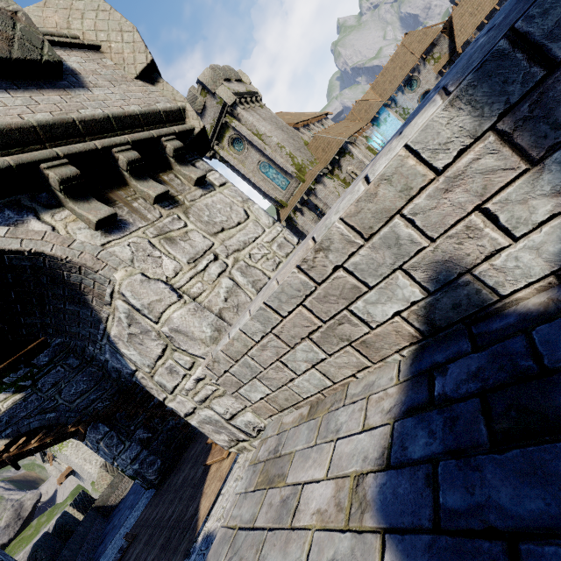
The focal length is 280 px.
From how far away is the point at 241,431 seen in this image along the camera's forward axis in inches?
162

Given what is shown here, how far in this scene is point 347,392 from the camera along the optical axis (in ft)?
7.45

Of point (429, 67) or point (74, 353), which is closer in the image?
point (74, 353)

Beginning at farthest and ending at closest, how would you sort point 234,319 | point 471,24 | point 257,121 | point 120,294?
point 471,24 > point 257,121 > point 234,319 > point 120,294

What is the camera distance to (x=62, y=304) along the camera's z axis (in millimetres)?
3744

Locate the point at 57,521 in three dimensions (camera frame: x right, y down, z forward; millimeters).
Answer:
(-9301, 10032, 11695)

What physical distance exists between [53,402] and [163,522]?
5.44 meters

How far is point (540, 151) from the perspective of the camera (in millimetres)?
1122

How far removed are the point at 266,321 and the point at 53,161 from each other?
3.31m

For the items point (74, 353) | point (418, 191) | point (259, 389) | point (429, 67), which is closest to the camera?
point (418, 191)

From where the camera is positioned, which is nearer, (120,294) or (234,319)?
(120,294)

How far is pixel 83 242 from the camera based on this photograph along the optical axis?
3283 millimetres

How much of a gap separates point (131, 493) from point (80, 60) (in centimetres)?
1681

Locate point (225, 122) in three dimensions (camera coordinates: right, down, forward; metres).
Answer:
(-5.50, -15.88, 28.16)

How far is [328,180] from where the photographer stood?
28.5 m

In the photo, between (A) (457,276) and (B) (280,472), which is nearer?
(A) (457,276)

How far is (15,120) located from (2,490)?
110 m

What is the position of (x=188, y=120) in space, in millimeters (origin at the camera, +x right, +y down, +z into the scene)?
(-1781, -3110, 5453)

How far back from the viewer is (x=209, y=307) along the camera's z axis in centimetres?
375

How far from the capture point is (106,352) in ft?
14.8

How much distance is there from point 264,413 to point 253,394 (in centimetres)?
31

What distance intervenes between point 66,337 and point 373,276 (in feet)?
15.9

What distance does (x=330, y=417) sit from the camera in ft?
7.31
